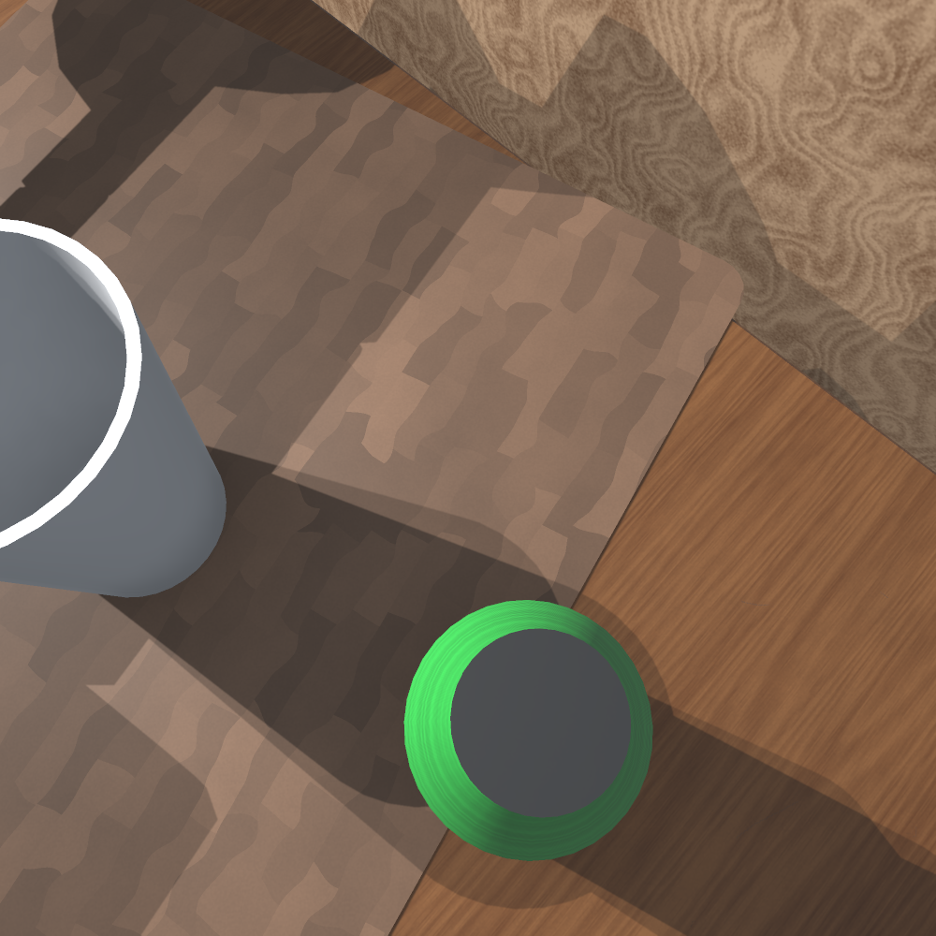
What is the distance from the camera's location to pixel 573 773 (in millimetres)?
132

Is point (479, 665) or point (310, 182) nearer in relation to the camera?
point (479, 665)

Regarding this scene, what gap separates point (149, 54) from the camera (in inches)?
12.45

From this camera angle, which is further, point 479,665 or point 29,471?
point 29,471

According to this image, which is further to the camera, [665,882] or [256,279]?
[256,279]

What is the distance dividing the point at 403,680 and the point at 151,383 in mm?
116

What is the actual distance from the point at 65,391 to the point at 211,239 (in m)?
0.09

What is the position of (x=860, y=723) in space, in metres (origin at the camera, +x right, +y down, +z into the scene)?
(0.114, 0.074, 0.236)

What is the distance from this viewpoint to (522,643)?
139 mm

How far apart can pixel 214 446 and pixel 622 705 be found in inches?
6.85

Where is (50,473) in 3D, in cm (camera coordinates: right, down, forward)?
(-12.7, 0.2, 24.6)

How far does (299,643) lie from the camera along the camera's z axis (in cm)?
24.3

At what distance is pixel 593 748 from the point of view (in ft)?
0.44

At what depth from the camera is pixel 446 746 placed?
0.15m

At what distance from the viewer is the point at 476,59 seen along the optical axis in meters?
0.71

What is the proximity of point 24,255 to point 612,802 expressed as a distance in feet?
0.56

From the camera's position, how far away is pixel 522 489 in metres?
0.26
